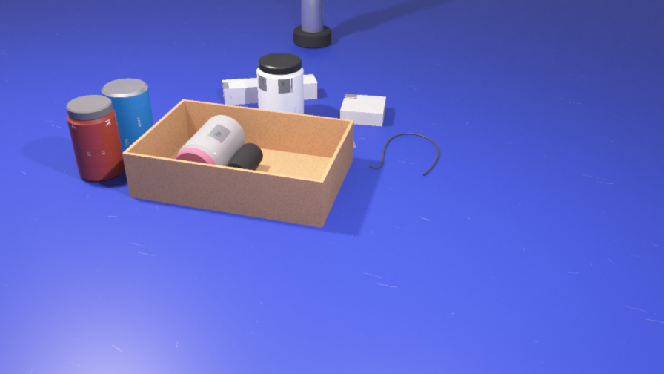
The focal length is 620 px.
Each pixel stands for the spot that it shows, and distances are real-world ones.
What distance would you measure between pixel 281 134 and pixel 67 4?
3.653 ft

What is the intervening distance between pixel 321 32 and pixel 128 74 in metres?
0.47

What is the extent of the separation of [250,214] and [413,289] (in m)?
0.27

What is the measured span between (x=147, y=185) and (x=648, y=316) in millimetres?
691

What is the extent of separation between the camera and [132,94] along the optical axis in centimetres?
100.0

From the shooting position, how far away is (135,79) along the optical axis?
104.6 centimetres

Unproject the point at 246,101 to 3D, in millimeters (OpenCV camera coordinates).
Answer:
(-169, -169, 1232)

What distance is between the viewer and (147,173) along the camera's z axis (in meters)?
0.91

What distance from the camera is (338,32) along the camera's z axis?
163.3 centimetres

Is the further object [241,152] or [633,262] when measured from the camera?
[241,152]

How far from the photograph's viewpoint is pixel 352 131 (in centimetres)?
100.7

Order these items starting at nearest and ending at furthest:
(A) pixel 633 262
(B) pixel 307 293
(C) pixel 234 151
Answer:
1. (B) pixel 307 293
2. (A) pixel 633 262
3. (C) pixel 234 151

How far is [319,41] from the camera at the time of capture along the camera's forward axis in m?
1.51

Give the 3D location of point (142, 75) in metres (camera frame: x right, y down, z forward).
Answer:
(-0.412, -0.243, 1.355)

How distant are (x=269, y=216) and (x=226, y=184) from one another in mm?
76

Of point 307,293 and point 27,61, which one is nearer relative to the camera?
point 307,293

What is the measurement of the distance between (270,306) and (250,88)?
59.0 centimetres

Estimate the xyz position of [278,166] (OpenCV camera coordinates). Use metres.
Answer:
(-0.088, -0.033, 1.021)

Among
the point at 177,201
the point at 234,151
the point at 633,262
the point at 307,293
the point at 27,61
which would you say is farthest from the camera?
the point at 27,61

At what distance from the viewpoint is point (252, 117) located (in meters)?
1.05

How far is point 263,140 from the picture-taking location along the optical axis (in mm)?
1064

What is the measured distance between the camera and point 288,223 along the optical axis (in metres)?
0.89

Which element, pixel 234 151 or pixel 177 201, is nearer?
pixel 177 201
